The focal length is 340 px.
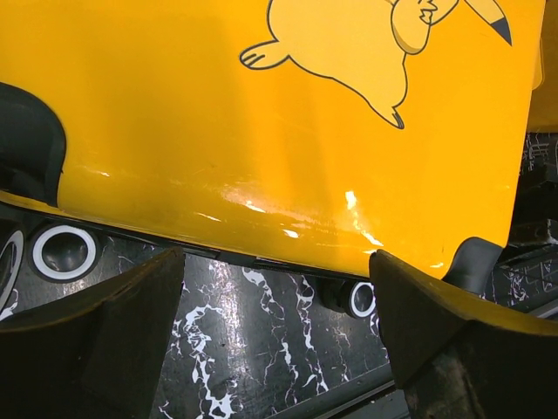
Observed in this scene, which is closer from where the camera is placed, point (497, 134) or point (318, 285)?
point (497, 134)

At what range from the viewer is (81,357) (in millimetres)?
73

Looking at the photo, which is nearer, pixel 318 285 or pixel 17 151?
pixel 17 151

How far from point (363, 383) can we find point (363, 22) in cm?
46.0

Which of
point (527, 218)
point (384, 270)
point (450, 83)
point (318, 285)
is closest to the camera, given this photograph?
point (384, 270)

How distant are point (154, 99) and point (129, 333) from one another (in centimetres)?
10.3

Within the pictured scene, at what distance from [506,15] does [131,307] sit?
32.6 cm

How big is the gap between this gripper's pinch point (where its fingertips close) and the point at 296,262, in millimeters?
50

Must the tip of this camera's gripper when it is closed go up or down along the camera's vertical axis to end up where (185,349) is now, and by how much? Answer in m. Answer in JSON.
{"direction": "down", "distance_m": 0.133}

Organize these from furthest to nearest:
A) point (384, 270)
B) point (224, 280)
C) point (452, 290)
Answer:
point (224, 280) > point (384, 270) > point (452, 290)

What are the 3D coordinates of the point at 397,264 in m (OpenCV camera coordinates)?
(0.041, 0.019, 0.120)

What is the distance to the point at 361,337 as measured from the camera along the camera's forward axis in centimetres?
47.9

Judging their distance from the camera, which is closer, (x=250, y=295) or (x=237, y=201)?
(x=237, y=201)

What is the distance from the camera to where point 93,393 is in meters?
0.08

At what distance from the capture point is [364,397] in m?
0.48

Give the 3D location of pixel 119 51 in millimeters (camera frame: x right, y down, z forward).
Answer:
(-70, -70, 146)

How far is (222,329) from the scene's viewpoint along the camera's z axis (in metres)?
0.39

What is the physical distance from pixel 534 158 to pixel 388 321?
716 mm

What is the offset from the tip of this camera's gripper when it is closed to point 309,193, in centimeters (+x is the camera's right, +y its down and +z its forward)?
(1.8, -3.0, 3.7)

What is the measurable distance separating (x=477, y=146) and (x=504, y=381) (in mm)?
227

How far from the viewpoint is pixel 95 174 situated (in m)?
0.14

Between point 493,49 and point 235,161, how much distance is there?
8.85 inches

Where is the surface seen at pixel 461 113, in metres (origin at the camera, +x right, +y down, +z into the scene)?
(0.129, -0.071, 0.239)

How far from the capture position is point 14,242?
0.17m

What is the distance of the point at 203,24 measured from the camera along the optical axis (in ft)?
0.53

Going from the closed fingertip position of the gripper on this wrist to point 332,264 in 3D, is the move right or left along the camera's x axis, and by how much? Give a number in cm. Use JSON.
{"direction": "right", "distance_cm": 3.3}

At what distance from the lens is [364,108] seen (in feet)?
0.67
